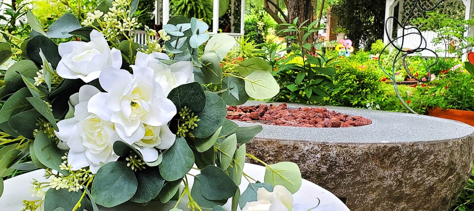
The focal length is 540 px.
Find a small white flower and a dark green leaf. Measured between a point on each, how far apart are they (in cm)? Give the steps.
Small white flower: pixel (131, 103), depth ≈ 59.4 cm
Dark green leaf: pixel (113, 184), depth ≈ 60.3 cm
Difference across the image ≈ 9.2 cm
Depth difference = 60.3 - 59.4 = 0.9 cm
Distance = sqrt(difference across the image^2 + depth difference^2) = sqrt(9.2^2 + 0.9^2) = 9.2 cm
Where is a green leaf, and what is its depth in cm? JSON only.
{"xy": [210, 115], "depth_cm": 63.8}
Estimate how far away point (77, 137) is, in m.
0.603
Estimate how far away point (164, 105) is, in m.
0.589
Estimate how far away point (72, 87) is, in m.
0.637
